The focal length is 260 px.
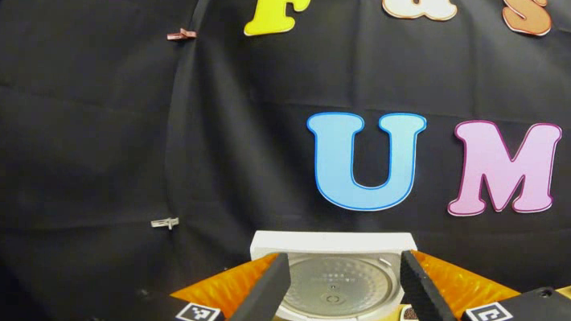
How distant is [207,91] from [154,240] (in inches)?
23.52

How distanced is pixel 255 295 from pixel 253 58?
78.2 cm

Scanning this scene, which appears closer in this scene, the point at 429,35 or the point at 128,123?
the point at 429,35

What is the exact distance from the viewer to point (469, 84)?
50.4 centimetres

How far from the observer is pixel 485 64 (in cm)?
47.5

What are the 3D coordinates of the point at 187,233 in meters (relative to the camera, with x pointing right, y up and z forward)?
(-0.365, -0.301, 0.857)

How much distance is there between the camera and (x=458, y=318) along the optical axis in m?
0.07

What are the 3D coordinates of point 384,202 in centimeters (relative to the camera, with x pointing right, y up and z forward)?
(24.9, -12.7, 61.7)

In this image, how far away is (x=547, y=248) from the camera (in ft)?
1.32

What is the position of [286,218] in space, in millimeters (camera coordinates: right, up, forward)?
(-2, -192, 738)

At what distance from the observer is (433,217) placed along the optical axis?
56.3 cm

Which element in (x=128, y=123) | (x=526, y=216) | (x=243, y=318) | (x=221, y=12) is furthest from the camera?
(x=221, y=12)

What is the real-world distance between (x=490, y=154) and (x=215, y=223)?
0.86m

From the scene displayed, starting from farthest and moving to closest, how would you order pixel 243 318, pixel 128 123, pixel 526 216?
pixel 128 123
pixel 526 216
pixel 243 318

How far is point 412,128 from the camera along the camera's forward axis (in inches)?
22.77

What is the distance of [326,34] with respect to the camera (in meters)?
0.66

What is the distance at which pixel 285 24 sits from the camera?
0.71 metres

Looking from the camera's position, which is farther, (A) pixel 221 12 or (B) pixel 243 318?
(A) pixel 221 12

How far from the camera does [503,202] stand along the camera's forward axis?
0.47 metres

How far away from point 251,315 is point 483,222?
67.1 centimetres

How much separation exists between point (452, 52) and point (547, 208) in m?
0.57

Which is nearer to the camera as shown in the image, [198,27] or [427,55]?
[427,55]

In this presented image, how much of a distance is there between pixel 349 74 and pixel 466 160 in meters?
0.41
